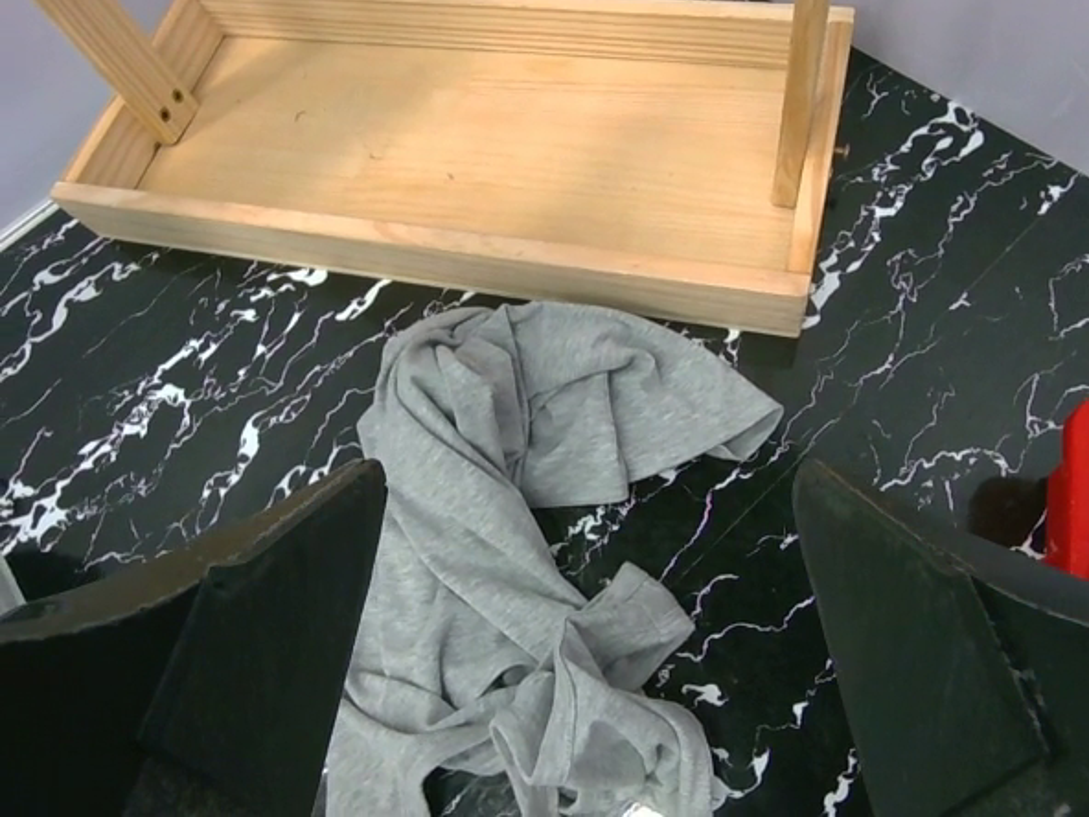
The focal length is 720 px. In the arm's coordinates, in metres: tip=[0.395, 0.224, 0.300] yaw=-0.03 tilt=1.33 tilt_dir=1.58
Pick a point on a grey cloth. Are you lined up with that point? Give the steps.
Grey cloth: pixel (508, 411)
Going straight down, the gripper lands at: (662, 632)
Gap right in the image ≈ -0.083 m
Gap up in the image ≈ 0.123 m
Image right, in the arm's axes = (cos(yaw), sin(yaw)) = (cos(-0.03), sin(-0.03)) = (1.000, -0.030)
Image up, in the arm's axes = (-sin(yaw), cos(yaw)) = (0.030, 1.000)
Move = gap right · image right + gap up · image up = -0.083 · (1.000, -0.030) + 0.123 · (0.030, 1.000) = (-0.079, 0.125) m
Target = tip + move = (0.395, 0.224) + (-0.079, 0.125) = (0.316, 0.349) m
Distance to move = √((-0.079)² + 0.125²) = 0.148 m
Lined up (within 0.02 m)? 0.148 ≥ 0.02, so no
